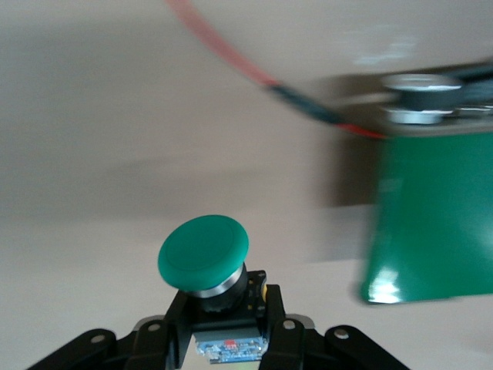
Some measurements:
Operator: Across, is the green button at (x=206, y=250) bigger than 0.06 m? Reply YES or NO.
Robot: NO
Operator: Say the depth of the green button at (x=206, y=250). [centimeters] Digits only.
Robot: 12.5
